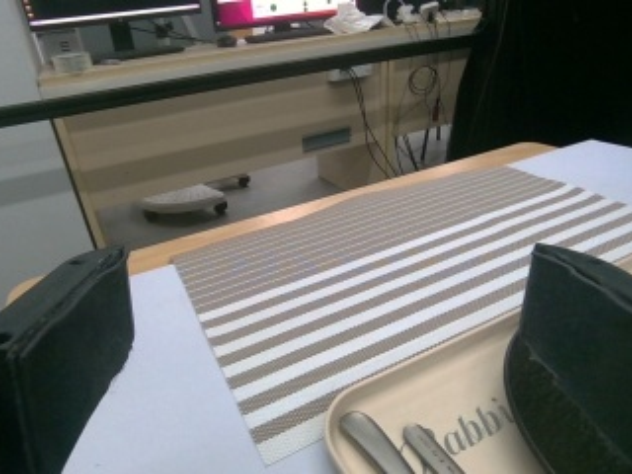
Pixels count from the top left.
**Question:** What's the z-distance of pixel (x=30, y=174) from the camera? In m, please.
**Answer:** 1.17 m

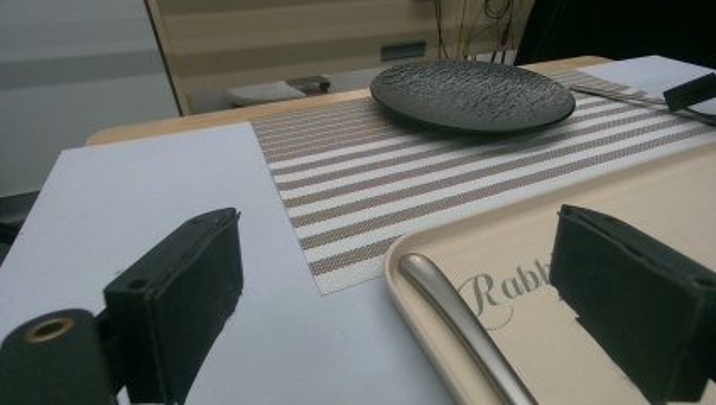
**Question:** What's the z-distance of pixel (x=470, y=345) from the camera? In m, please.
**Answer:** 0.16 m

